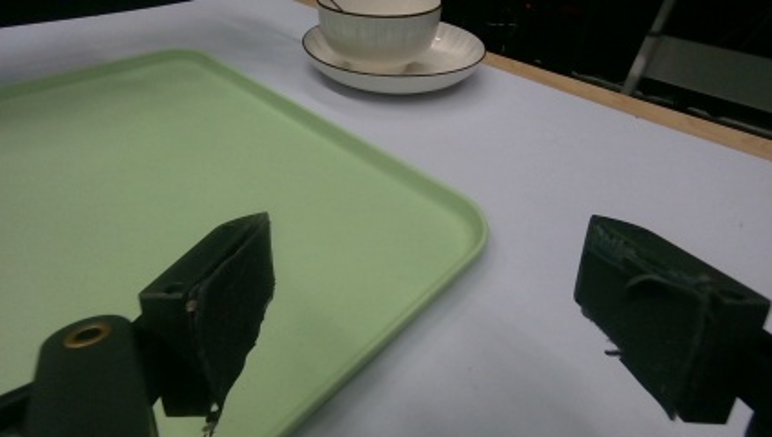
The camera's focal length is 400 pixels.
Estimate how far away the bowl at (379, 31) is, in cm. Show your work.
Actual size ≈ 9.7 cm
Edge pixels: (325, 36), (434, 36)
Apparent size = 434 - 325 = 109 px
Depth = focal length · actual size / apparent size = 400 · 9.7 / 109 = 35.6 cm
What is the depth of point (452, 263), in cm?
21.7
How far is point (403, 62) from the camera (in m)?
0.354
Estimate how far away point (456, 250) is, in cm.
22.4
